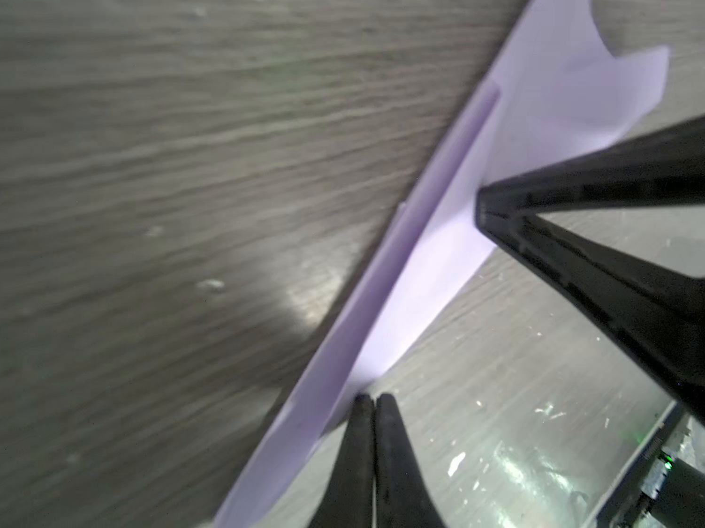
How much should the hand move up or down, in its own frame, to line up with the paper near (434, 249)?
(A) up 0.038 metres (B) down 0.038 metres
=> A
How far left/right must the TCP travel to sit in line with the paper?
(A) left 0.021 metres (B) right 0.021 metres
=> B
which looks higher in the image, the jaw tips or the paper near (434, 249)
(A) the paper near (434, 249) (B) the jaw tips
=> A
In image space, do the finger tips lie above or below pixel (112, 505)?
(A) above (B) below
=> A
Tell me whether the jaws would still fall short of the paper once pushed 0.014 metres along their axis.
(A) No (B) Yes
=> B
